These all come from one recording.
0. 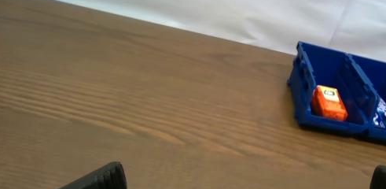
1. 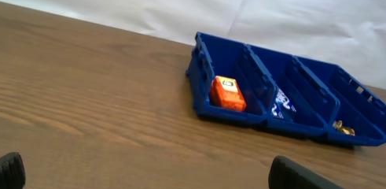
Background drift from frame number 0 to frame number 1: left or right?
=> left
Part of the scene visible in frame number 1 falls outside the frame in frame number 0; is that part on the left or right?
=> right
